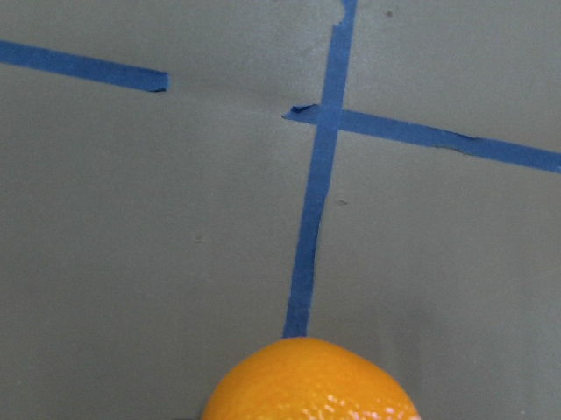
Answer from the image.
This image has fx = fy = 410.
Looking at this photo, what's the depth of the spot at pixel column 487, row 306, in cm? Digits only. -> 17.8
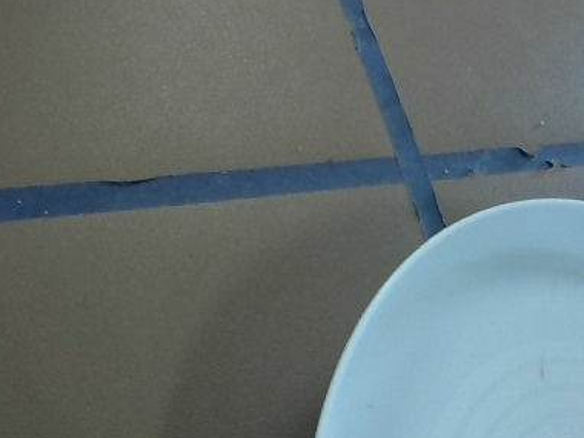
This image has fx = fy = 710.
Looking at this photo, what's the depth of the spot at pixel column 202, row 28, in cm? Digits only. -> 23.7
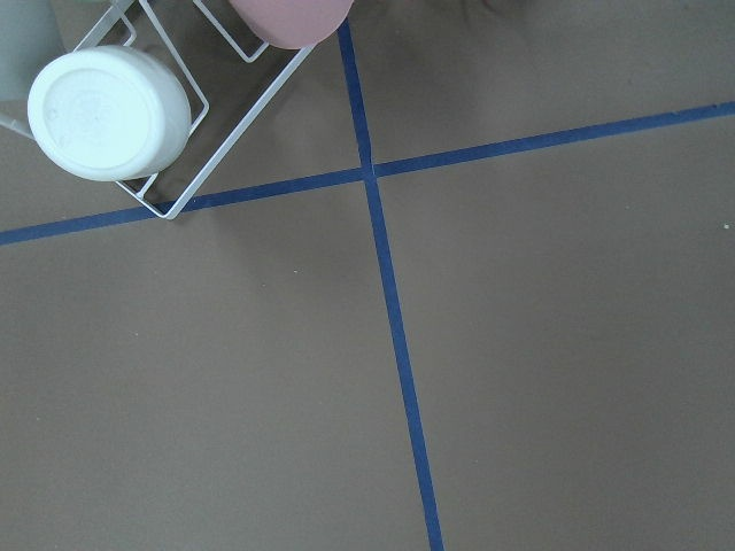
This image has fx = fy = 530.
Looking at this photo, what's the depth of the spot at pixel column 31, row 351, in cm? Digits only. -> 40.4
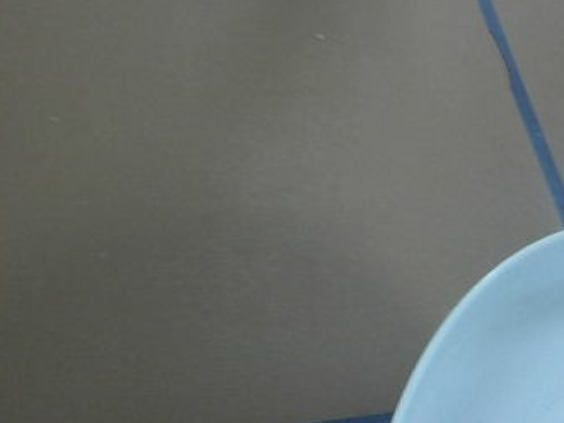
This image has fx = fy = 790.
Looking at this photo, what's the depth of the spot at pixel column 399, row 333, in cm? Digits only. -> 32.0
